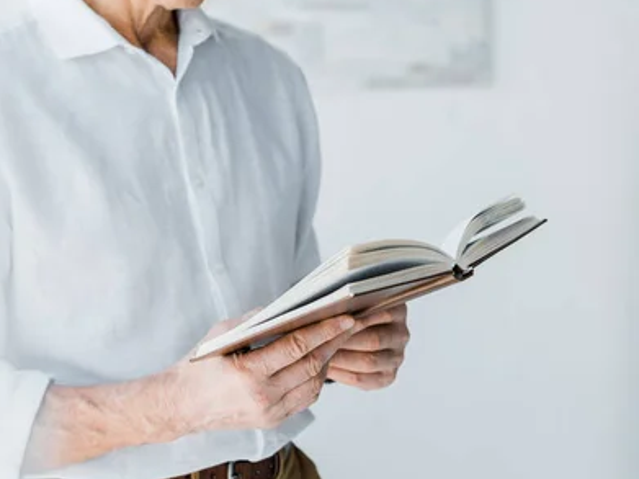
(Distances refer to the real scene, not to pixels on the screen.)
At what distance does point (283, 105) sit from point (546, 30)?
165 cm

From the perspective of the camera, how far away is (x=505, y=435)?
300cm

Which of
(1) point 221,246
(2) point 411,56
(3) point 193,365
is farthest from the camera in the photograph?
(2) point 411,56

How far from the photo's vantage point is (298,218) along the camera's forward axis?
4.83 feet

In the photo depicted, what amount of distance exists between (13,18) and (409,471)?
191cm

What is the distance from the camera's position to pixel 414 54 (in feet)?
9.20

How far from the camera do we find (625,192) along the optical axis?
3080 millimetres

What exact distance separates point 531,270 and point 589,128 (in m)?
0.39

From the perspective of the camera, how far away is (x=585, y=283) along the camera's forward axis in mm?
3061

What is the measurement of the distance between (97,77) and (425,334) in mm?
1713

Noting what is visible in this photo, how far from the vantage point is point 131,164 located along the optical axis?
1273 millimetres

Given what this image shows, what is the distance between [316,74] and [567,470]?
122cm

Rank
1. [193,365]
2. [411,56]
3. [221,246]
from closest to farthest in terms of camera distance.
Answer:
1. [193,365]
2. [221,246]
3. [411,56]

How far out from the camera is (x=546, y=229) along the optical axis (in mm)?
3018

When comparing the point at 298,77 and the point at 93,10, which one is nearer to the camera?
the point at 93,10

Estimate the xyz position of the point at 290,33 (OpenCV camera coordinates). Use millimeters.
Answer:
(-65, -457, 2692)

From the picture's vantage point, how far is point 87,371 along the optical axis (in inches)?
47.6

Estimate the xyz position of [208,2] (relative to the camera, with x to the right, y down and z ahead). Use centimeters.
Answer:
(-24, -51, 262)

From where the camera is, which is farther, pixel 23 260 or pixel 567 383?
pixel 567 383

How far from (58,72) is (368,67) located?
5.16ft

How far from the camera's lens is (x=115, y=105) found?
4.22ft

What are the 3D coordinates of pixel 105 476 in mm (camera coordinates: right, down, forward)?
(-212, 235, 1211)
